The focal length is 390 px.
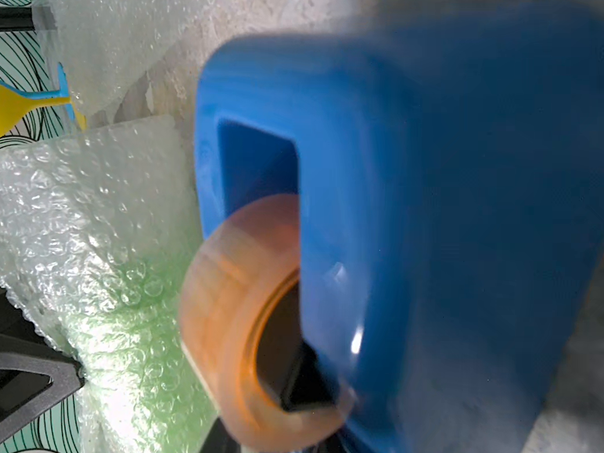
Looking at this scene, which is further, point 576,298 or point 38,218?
point 38,218

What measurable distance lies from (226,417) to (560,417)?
66 millimetres

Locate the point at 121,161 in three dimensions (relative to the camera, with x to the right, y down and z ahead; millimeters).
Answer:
(-82, -27, 168)

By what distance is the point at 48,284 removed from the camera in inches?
6.68

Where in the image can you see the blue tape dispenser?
(452, 202)

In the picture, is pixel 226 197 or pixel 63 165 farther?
pixel 63 165

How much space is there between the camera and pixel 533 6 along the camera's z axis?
6.3 cm

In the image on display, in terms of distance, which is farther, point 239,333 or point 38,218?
point 38,218

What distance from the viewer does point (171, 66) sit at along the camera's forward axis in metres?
0.190

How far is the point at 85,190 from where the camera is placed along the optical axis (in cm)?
15.8

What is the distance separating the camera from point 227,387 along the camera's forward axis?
0.207 ft

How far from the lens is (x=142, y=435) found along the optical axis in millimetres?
194

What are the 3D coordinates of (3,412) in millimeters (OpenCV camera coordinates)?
(-162, 94, 199)

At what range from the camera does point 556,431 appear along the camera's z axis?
3.36 inches

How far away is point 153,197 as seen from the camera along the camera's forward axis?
0.593 ft

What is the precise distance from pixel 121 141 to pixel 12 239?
0.211 feet

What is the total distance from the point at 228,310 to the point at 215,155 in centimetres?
2.5

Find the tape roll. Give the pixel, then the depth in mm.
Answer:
(229,317), 63 mm

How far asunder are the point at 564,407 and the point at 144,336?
161 millimetres
